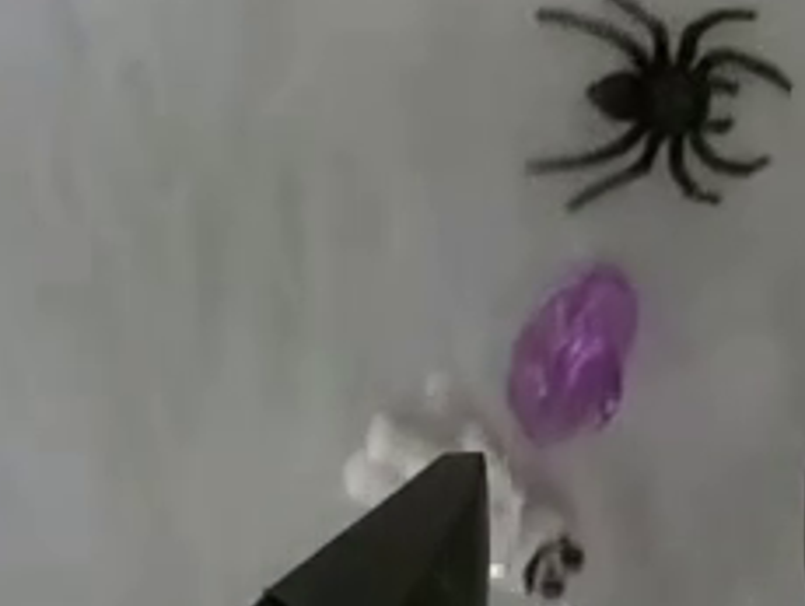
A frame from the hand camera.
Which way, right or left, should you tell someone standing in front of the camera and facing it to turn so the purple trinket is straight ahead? left
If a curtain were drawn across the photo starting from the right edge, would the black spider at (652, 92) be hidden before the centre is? yes
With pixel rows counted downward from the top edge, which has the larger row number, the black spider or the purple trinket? the purple trinket
